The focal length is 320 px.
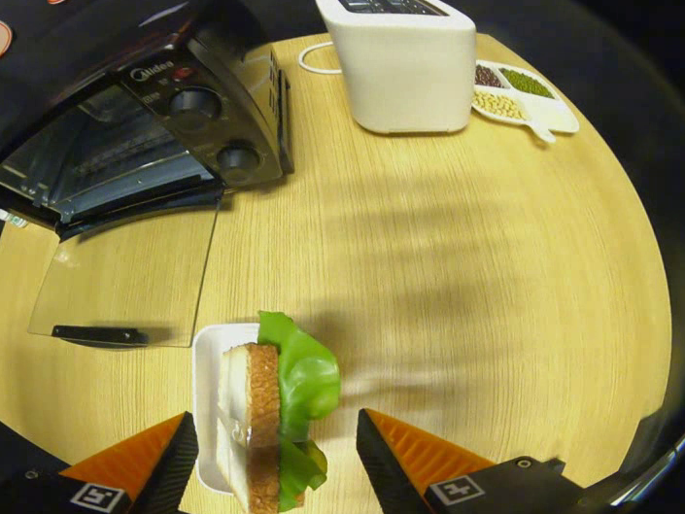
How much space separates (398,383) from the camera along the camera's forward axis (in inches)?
8.68

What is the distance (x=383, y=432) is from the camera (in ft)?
0.379

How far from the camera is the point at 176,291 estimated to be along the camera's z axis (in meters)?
0.278

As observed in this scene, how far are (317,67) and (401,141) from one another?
224 mm

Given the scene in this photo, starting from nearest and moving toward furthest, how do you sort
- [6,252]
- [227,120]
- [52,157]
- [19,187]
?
[227,120]
[19,187]
[52,157]
[6,252]

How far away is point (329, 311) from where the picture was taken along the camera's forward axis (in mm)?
251

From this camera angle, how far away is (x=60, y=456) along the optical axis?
206 mm

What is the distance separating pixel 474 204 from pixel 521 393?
0.606 feet

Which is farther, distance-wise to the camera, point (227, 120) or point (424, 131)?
point (424, 131)

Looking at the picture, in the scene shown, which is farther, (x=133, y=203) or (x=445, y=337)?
(x=133, y=203)

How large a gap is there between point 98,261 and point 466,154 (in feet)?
1.458

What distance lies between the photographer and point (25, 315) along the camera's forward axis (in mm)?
302

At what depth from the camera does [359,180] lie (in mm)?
296

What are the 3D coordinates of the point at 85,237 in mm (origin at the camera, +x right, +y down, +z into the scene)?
(-341, -42, 330)

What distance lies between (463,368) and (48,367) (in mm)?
490

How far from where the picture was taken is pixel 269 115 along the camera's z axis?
0.244 meters

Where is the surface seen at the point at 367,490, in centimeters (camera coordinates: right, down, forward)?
(3.4, 20.5, 18.6)
